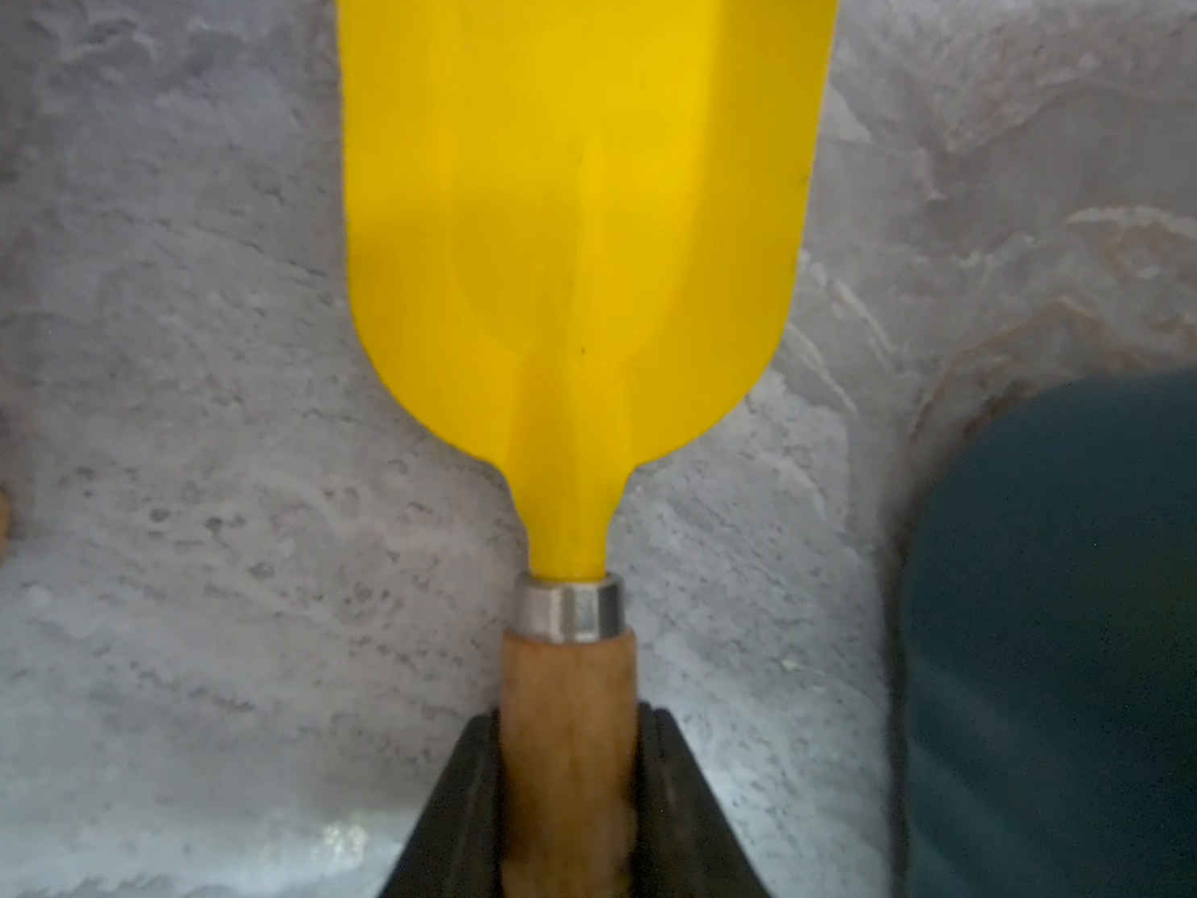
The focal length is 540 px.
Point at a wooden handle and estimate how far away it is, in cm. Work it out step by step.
Location: (567, 690)
Edge pixels: (504, 764), (634, 764)
Apparent size = 634 - 504 = 130 px
Physical size ≈ 1.9 cm
Distance from the camera = focal length × physical size / apparent size = 540 × 1.9 / 130 = 7.9 cm
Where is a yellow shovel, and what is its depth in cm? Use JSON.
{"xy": [583, 77], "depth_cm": 8.1}
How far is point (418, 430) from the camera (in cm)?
9.0
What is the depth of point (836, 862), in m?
0.108
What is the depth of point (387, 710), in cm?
9.1
